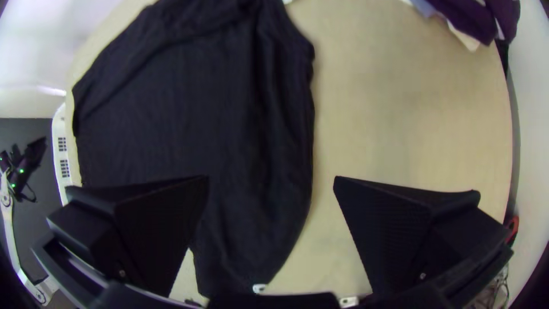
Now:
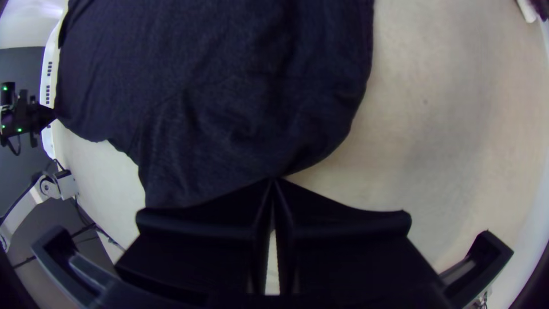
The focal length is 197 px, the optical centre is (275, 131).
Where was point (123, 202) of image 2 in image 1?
hidden
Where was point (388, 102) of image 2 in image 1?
[330, 188]
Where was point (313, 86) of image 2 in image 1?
[285, 190]
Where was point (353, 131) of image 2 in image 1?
[313, 208]
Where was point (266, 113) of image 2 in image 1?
[263, 207]
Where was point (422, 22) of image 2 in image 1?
[351, 128]
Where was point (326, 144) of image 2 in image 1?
[298, 218]
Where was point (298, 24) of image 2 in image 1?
[270, 155]
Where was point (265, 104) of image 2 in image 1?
[261, 203]
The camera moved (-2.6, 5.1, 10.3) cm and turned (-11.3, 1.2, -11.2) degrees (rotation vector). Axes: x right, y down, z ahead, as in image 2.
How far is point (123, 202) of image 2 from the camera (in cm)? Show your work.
Match in image 1: hidden, so can't triangulate
Depth by eye ≈ 20.6 cm
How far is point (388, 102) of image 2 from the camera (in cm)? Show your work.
Match in image 1: (330, 188)
Lens distortion: too large to triangulate
Depth by eye ≈ 11.1 cm
